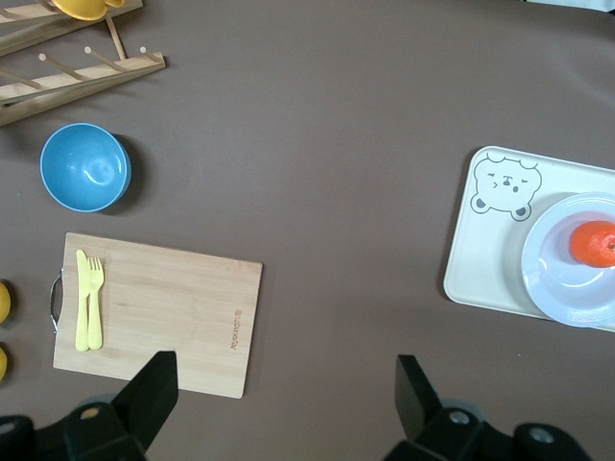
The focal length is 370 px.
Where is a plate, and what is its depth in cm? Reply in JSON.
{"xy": [544, 281], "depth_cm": 63.1}
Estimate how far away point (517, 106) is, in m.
0.609
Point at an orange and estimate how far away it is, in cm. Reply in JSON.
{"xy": [596, 243], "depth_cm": 56.3}
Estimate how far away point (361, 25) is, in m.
0.598
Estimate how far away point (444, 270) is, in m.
0.632
